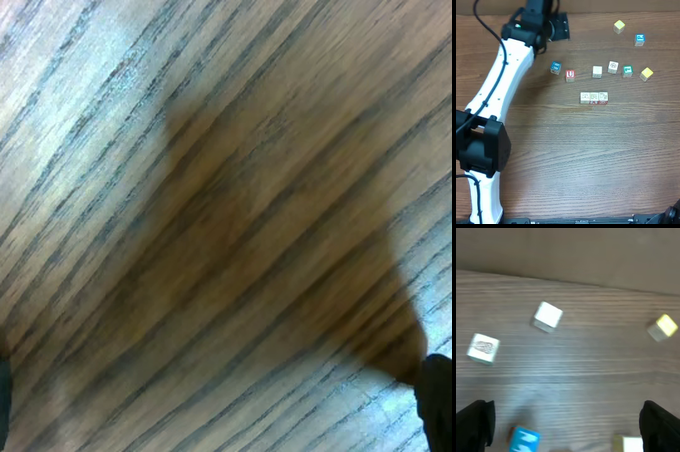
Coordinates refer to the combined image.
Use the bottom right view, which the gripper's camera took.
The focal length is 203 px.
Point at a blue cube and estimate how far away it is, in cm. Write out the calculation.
Pixel: (523, 439)
Edge pixels: (511, 439), (539, 439)
Size in pixels = 539 - 511 = 28 px
Real size ≈ 3.3 cm
Depth = focal length · real size / size in pixels = 203 · 3.3 / 28 = 23.9 cm
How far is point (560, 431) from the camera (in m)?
0.280
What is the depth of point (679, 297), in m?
0.414
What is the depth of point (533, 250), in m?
0.285
